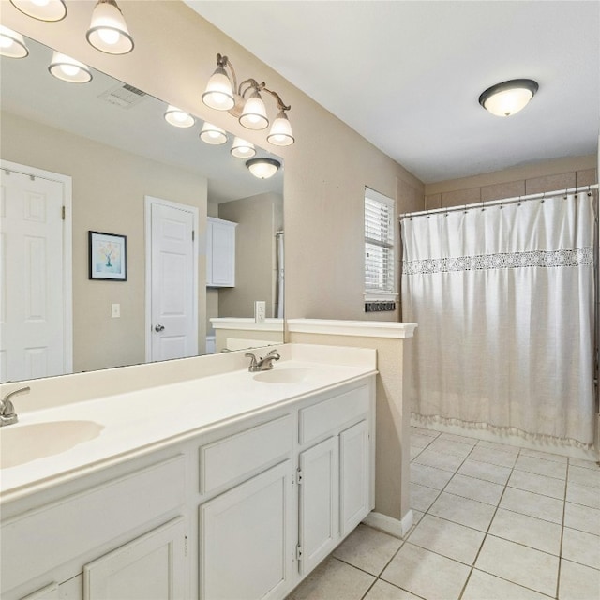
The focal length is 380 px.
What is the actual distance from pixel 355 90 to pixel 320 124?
1.01ft

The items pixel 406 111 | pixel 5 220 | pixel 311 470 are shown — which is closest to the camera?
pixel 5 220

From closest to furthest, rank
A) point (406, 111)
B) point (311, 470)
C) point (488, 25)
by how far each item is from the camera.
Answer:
point (311, 470) < point (488, 25) < point (406, 111)

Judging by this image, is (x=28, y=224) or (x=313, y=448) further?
(x=313, y=448)

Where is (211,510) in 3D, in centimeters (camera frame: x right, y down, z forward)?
(-25, 61, 108)

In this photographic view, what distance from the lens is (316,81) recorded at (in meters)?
2.30

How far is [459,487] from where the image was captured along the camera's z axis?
2354 millimetres

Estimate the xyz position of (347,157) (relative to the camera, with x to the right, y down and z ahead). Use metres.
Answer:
(0.36, -1.09, 2.88)

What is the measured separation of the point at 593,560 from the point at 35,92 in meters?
2.90

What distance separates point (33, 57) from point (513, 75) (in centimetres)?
243

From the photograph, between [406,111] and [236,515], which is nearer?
[236,515]

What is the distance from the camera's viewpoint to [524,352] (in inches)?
117

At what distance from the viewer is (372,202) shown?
328cm

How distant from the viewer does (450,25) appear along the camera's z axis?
6.07 feet

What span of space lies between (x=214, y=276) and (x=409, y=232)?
2.29 metres

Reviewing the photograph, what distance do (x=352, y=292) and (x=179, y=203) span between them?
1.58 metres

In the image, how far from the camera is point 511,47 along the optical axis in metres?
2.00

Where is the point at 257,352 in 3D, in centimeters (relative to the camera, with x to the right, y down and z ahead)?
(-23, 29, 207)

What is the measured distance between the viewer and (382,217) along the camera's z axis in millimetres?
3465

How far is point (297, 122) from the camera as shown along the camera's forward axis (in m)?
2.38

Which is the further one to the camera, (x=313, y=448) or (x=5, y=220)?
(x=313, y=448)

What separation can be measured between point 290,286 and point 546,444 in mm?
2385

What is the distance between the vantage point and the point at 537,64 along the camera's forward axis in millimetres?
2137
